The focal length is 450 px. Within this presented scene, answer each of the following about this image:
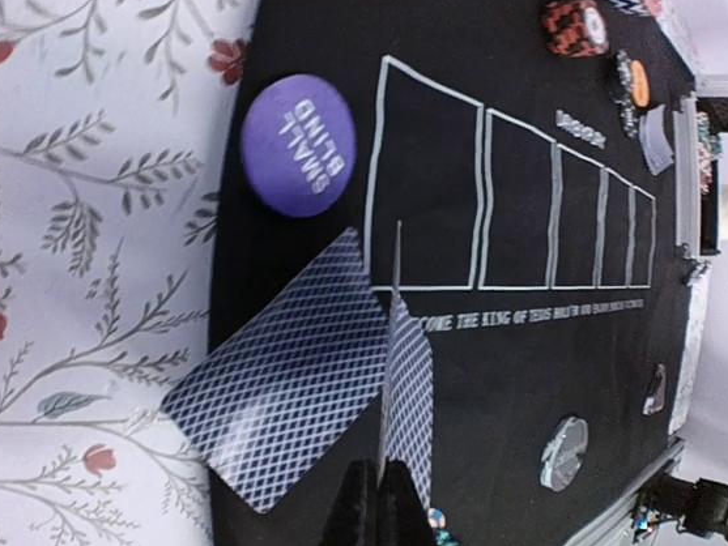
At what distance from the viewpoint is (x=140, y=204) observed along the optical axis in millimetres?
125

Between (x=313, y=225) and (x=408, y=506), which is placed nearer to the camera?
(x=408, y=506)

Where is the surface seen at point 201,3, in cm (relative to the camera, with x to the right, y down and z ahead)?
(-5.7, -9.2, 12.7)

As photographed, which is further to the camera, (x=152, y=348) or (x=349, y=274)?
(x=349, y=274)

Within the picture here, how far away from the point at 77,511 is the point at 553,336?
27.6 centimetres

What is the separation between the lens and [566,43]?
24.4 centimetres

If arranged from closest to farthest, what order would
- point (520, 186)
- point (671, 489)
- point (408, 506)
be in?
point (408, 506), point (520, 186), point (671, 489)

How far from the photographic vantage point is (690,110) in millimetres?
426

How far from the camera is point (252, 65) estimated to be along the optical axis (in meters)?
0.131

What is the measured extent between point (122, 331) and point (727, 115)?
2.490 feet

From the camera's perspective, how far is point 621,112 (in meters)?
0.331

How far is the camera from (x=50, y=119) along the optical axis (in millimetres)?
105

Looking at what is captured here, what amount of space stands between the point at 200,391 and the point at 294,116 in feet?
0.285

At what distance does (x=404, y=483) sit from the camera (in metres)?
0.081

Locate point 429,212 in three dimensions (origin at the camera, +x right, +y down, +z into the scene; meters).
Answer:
(0.029, -0.027, 0.193)

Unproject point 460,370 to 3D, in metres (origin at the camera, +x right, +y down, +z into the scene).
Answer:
(0.048, 0.049, 0.218)

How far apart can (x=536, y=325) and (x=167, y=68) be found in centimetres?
23.8

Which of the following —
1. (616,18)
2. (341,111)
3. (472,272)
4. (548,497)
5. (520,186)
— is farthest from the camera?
(616,18)

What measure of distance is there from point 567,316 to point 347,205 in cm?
19.7

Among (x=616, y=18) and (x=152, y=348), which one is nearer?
(x=152, y=348)

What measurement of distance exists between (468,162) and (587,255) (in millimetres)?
148

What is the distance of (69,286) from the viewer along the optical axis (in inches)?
4.50

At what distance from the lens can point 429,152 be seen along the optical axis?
191 mm
